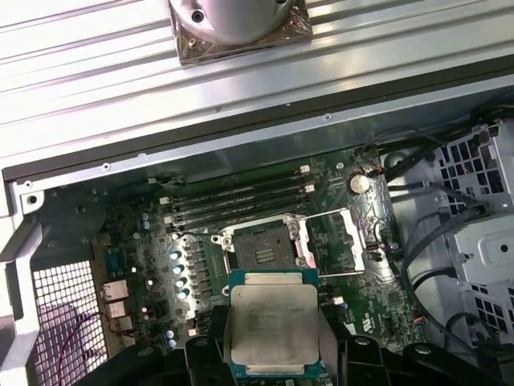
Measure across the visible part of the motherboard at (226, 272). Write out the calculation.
True size ~ 30.1 cm
Opposite edges: (103, 292), (399, 246)
Size in pixels = sqrt((399 - 103)**2 + (292 - 246)**2) = 300 px
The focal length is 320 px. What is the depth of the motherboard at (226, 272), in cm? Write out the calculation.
Depth = focal length * true size / size in pixels = 320 * 30.1 / 300 = 32.1 cm
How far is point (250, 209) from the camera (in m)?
0.337
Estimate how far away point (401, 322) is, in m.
0.326
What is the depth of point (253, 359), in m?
0.155
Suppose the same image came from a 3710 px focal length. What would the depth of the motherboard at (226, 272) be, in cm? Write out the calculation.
Depth = focal length * true size / size in pixels = 3710 * 30.1 / 300 = 372.2 cm
